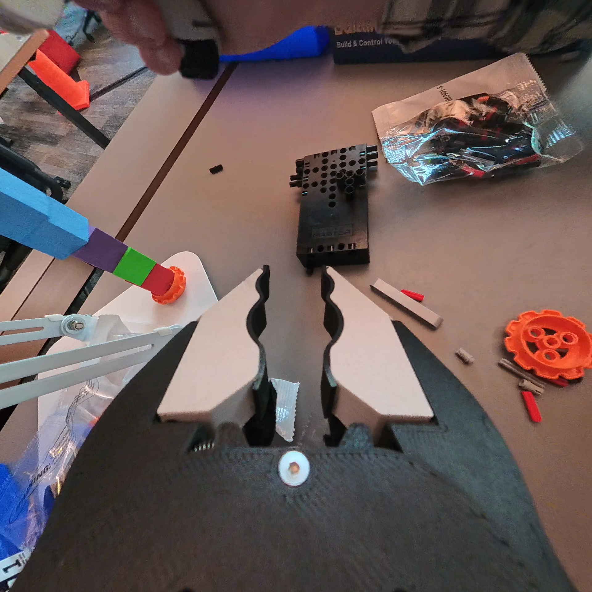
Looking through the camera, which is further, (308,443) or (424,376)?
(308,443)

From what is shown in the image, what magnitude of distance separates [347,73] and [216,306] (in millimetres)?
333

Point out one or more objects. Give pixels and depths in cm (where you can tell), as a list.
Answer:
- clear serrated wrapper scrap (285,407)
- black perforated block (333,205): 21.1 cm
- small orange gear (178,287): 24.1 cm
- grey bar (407,304): 17.9 cm
- large orange gear (548,346): 14.2 cm
- white plate (192,272): 25.7 cm

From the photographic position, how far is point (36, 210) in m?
0.146

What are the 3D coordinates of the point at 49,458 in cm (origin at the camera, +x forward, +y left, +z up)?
(20.4, 20.3, -13.3)

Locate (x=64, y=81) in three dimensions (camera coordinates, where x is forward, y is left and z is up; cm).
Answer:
(215.9, 201.2, 186.2)

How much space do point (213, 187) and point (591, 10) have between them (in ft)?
0.999

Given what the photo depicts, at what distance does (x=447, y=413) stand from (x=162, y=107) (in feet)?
1.741

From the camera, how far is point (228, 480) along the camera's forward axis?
0.047 metres

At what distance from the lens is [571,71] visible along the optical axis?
203mm

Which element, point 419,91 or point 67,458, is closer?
point 67,458

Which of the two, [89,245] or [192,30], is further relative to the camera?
[89,245]

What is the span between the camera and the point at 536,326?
5.80 inches

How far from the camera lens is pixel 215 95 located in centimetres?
36.0

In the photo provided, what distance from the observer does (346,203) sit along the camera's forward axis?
0.664 ft

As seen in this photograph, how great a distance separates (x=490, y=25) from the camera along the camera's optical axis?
0.143 m

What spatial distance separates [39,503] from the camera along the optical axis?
0.192 metres

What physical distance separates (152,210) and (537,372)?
396 millimetres
